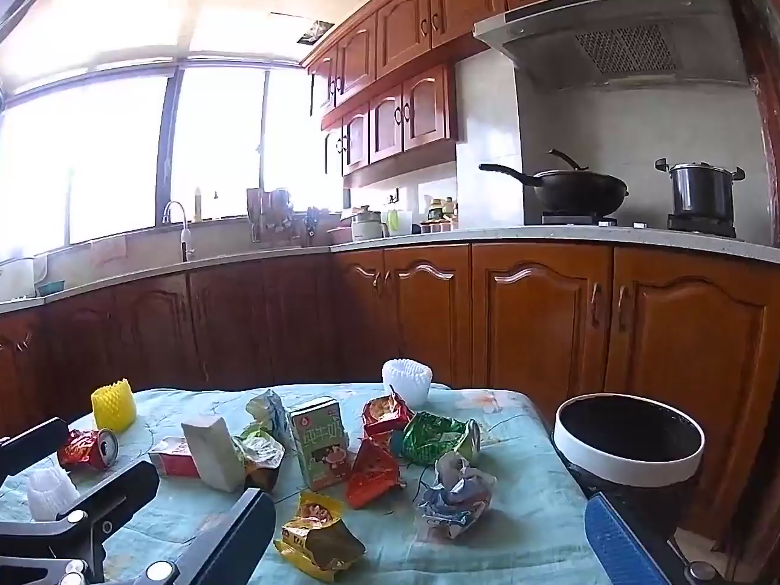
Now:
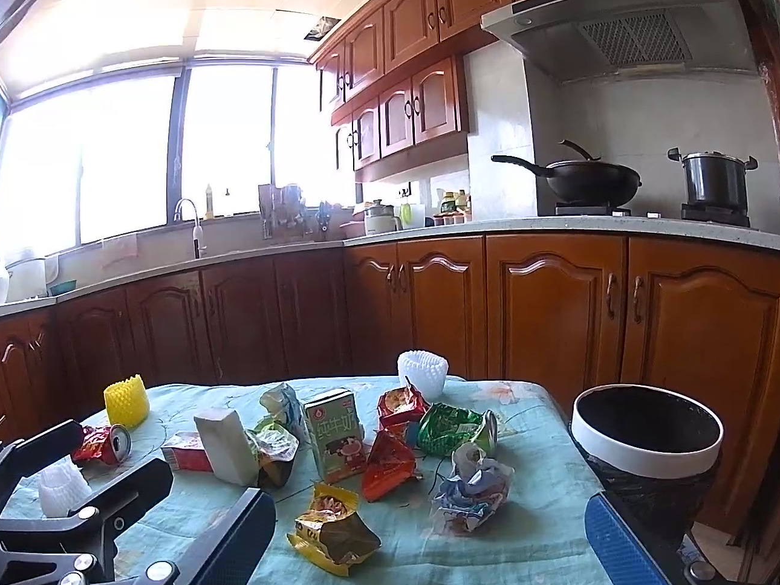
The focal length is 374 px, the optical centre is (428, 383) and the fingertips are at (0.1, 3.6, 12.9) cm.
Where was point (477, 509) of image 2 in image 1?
[460, 517]
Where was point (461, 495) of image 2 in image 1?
[444, 503]
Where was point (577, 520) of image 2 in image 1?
[561, 527]
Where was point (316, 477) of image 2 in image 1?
[302, 484]
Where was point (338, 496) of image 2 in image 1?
[323, 504]
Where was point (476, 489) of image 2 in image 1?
[459, 497]
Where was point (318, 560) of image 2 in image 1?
[304, 566]
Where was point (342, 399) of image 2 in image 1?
[327, 408]
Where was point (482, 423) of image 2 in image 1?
[465, 432]
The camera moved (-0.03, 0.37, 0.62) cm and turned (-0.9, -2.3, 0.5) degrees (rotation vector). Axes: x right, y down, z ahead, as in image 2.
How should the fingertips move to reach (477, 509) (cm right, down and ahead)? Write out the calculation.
Same point in image 1: (460, 517)
Lens distortion: small
With the camera's turn undone = (460, 517) rotated by (0.9, 2.3, -0.5) degrees = (476, 511)
Shift in y = 511 - 509 = 2 px, too small to triangulate
Estimated depth: about 27.4 cm
Right of the camera: about 3.8 cm
Down from the camera: about 9.7 cm
From the fingertips = (right, down, depth) - fingertips = (3.8, 9.7, 27.4) - (0.1, 3.6, 12.9) = (3.7, 6.1, 14.5) cm
Between the fingers? no
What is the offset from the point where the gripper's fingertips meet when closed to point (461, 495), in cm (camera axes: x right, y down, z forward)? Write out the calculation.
Same point in image 1: (444, 503)
Lens distortion: small
With the camera's turn undone = (444, 503) rotated by (0.9, 2.3, -0.5) degrees = (460, 497)
Shift in y = 497 - 495 = 2 px, too small to triangulate
Estimated depth: about 28.2 cm
Right of the camera: about 2.6 cm
Down from the camera: about 8.8 cm
From the fingertips = (right, down, depth) - fingertips = (2.6, 8.8, 28.2) - (0.1, 3.6, 12.9) = (2.5, 5.2, 15.3) cm
Between the fingers? no
